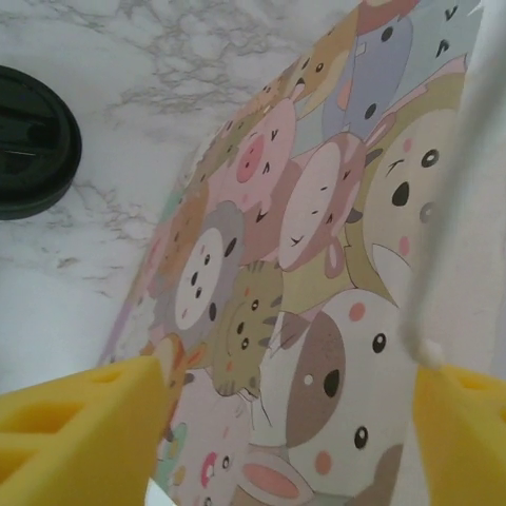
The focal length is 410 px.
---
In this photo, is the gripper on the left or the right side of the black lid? right
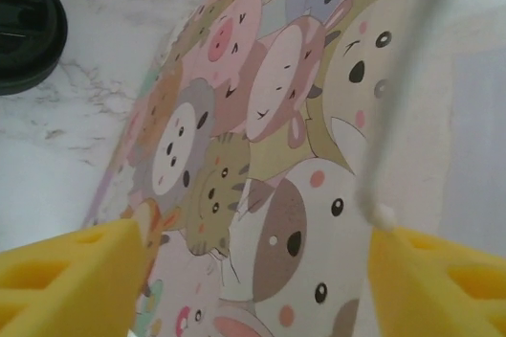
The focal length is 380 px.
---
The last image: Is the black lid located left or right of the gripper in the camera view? left
